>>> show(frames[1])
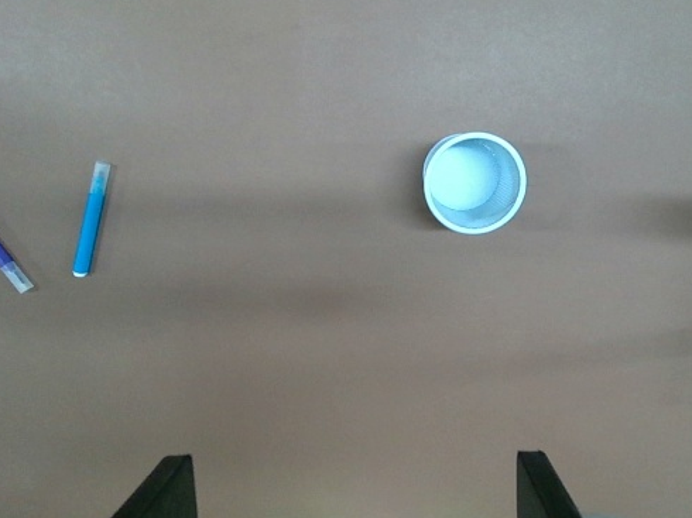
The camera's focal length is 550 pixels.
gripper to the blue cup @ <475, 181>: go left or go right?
Right.
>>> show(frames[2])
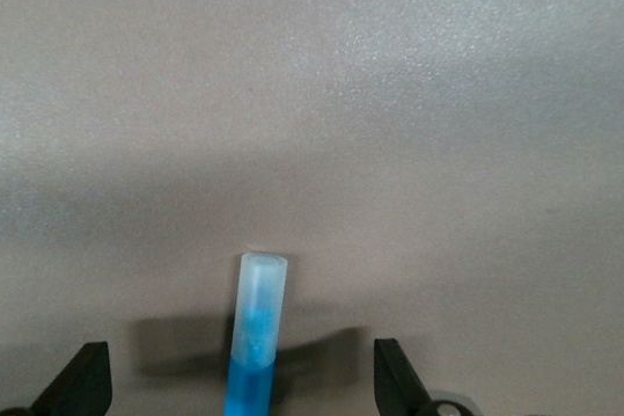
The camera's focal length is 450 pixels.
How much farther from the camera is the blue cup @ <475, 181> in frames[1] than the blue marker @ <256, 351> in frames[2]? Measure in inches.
16.5 inches.
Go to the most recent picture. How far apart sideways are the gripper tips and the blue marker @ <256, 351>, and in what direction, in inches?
Right 0.2 inches.
